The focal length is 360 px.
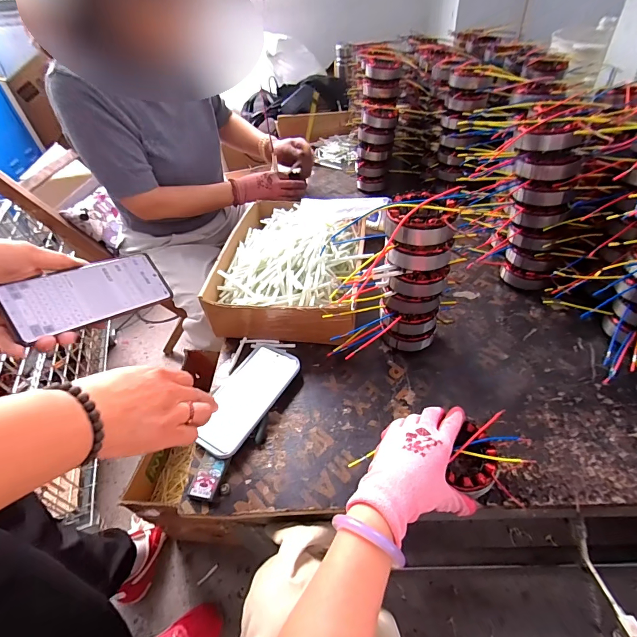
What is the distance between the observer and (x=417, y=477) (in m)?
0.338

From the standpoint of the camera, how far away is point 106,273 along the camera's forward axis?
44.3 centimetres

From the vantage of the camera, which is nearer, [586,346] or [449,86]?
[586,346]

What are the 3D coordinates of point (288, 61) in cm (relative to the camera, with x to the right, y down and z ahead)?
(-11.2, -96.5, 135.1)

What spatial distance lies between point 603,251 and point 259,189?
2.324 ft

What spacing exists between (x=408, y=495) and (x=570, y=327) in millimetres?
438

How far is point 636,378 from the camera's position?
0.490m

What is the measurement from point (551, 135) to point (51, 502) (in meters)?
1.126

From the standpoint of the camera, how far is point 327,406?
50.5 cm

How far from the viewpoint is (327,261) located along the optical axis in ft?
1.964

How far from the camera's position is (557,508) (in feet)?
1.305

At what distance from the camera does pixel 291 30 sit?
1762 mm

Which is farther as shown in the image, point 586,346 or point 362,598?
point 586,346

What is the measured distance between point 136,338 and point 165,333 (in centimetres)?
10.4

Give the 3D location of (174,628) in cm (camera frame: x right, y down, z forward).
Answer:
(-29.4, 63.8, 75.0)

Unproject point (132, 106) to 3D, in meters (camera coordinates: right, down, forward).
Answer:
(-0.365, -0.419, 0.719)

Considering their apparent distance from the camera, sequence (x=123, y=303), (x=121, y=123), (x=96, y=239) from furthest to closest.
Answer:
(x=96, y=239), (x=121, y=123), (x=123, y=303)

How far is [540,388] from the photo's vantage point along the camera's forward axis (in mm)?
499

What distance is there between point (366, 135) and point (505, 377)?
636mm

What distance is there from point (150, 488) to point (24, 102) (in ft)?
6.343

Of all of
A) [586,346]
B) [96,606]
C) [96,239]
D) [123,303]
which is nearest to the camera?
[123,303]

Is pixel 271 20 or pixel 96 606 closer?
pixel 96 606

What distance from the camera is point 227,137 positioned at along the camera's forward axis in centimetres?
101.5
